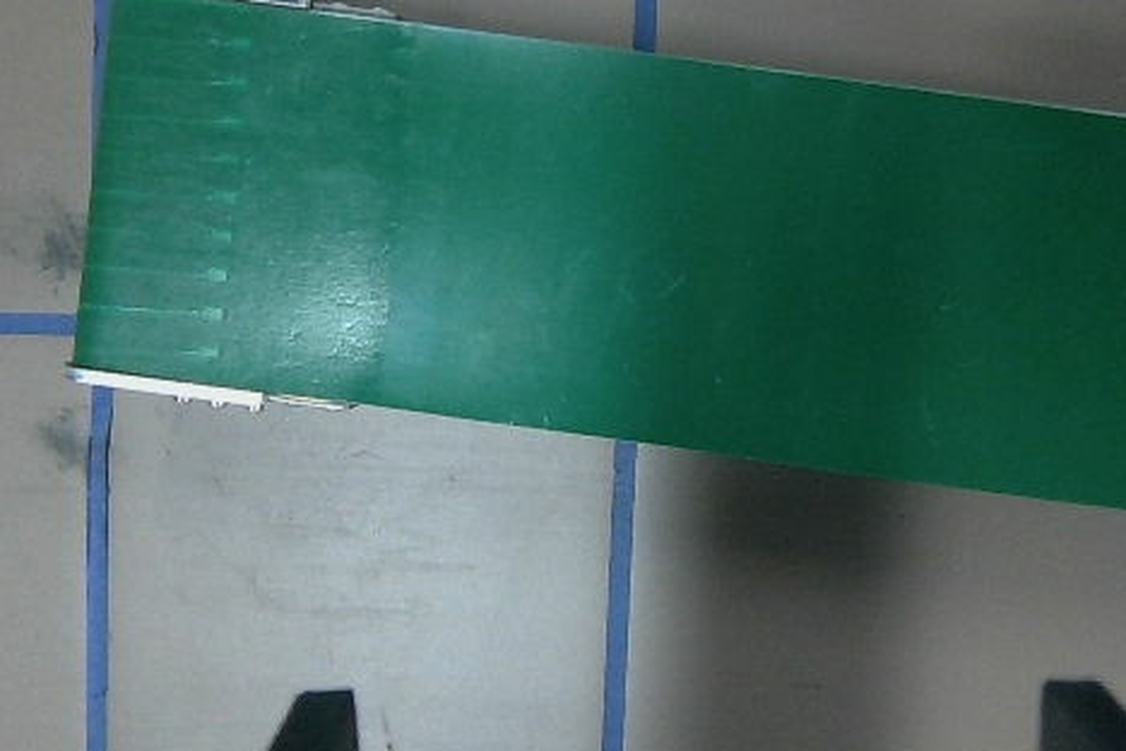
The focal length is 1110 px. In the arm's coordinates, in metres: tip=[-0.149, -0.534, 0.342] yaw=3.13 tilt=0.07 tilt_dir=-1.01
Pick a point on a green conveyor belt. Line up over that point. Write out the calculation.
Green conveyor belt: at (754, 263)
Where the gripper would land: (661, 422)
Error right in the picture ≈ 0.036 m
Error up in the picture ≈ 0.061 m
Picture right, in the arm's axes = (cos(yaw), sin(yaw)) = (cos(3.13), sin(3.13)) = (-1.000, 0.012)
Picture up, in the arm's axes = (-sin(yaw), cos(yaw)) = (-0.012, -1.000)
Move = error right * picture right + error up * picture up = 0.036 * (-1.000, 0.012) + 0.061 * (-0.012, -1.000) = (-0.037, -0.061) m
Goal = tip + move = (-0.149, -0.534) + (-0.037, -0.061) = (-0.186, -0.595) m
Length of the move = sqrt((-0.037)^2 + (-0.061)^2) = 0.071 m
Lined up to begin with (within 0.02 m)? 0.071 >= 0.02, so no
